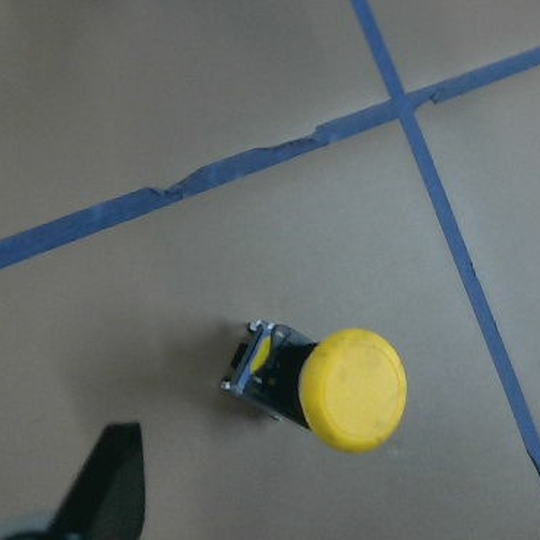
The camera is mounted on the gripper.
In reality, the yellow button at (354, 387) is 3.4 centimeters wide.
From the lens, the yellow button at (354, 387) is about 20.2 centimeters away.
